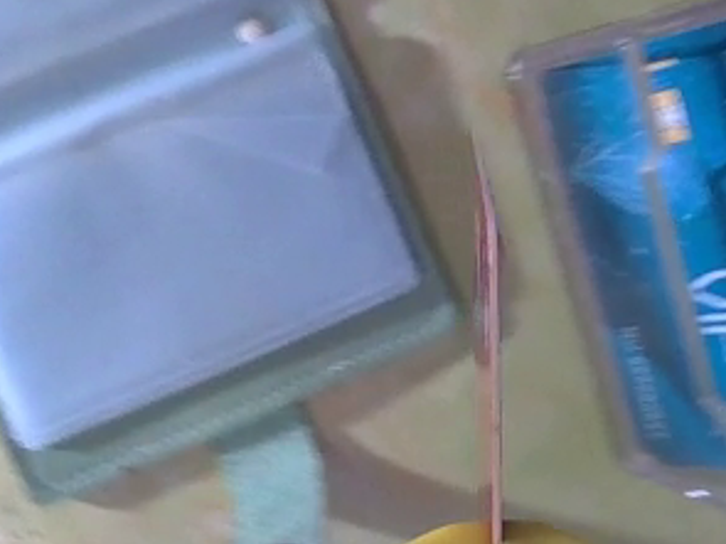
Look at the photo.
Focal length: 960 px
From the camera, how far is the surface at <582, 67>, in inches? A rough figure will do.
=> 8 in.
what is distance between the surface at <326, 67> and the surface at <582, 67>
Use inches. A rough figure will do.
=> 2 in.
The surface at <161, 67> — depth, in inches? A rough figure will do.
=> 8 in.
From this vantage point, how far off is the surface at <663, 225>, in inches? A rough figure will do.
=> 8 in.
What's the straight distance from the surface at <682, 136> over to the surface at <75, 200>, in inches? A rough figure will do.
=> 5 in.
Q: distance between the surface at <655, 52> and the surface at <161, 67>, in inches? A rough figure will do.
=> 4 in.
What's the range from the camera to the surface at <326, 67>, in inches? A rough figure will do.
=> 8 in.
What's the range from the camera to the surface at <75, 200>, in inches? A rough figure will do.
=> 8 in.
